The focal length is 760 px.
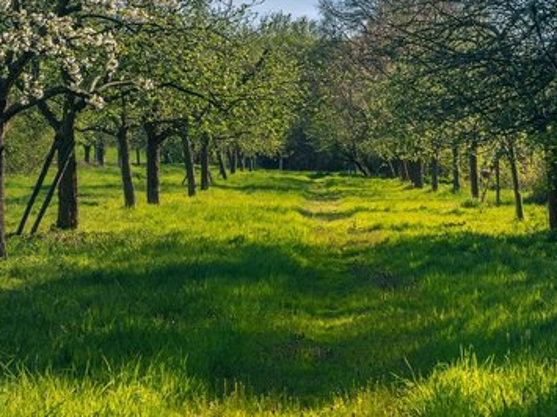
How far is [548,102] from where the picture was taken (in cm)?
1253

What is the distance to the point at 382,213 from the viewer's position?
26.9 m

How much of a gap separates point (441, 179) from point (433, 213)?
3318 cm

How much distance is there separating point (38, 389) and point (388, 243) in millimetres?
12573

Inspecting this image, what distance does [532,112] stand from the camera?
498 inches

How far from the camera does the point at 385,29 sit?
62.7ft

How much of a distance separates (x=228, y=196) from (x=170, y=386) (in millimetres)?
27725

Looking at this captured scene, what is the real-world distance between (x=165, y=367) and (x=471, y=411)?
3.13m

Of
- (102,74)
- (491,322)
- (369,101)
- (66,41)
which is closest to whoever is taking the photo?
(491,322)

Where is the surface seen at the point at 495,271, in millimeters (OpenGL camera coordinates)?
(3722, -1069, -13221)

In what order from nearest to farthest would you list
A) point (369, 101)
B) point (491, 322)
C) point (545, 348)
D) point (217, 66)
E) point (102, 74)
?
point (545, 348), point (491, 322), point (102, 74), point (217, 66), point (369, 101)

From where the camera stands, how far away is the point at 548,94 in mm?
13311

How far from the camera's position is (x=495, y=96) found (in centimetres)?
1332

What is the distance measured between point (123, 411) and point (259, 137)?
38.9 metres

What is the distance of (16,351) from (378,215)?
19.4 m

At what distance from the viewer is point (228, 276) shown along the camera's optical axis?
12.4m

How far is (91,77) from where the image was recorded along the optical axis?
17435 millimetres

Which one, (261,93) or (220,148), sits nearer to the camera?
(261,93)

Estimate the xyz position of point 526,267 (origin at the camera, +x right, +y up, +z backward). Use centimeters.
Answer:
(440, -102, -1365)

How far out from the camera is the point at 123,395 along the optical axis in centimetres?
655

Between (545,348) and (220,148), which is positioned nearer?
(545,348)

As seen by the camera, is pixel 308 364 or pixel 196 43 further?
pixel 196 43

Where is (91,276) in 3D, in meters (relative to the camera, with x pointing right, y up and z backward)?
(-3.03, -1.08, -12.53)
